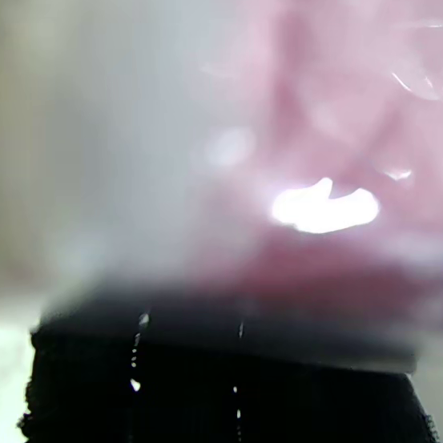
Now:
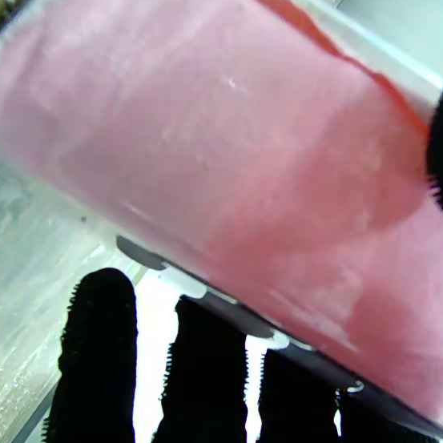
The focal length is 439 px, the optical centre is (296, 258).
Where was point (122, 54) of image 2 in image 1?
out of view
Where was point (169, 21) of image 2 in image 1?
out of view
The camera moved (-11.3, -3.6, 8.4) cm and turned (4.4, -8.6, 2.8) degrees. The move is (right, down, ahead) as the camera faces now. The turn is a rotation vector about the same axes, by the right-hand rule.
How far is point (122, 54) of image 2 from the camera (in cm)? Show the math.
Same point in image 1: out of view, so can't triangulate
Depth by eye ≈ 6.9 cm
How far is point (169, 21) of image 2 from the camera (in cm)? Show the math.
Same point in image 1: out of view, so can't triangulate
Depth by eye ≈ 7.0 cm
